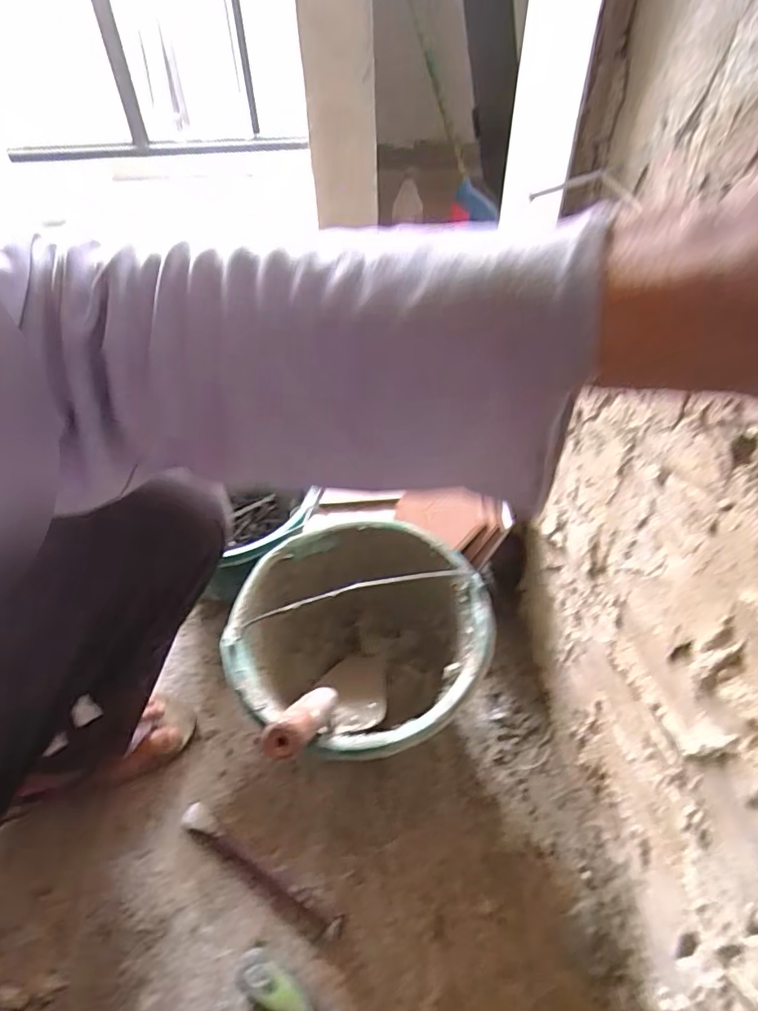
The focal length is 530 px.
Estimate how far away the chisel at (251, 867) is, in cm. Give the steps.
Edge pixels: (184, 811), (339, 935)
Real size ≈ 20.6 cm
Size in pixels = √((339 - 184)² + (935 - 811)²) = 198 px
Depth = focal length · real size / size in pixels = 530 · 20.6 / 198 = 55.1 cm
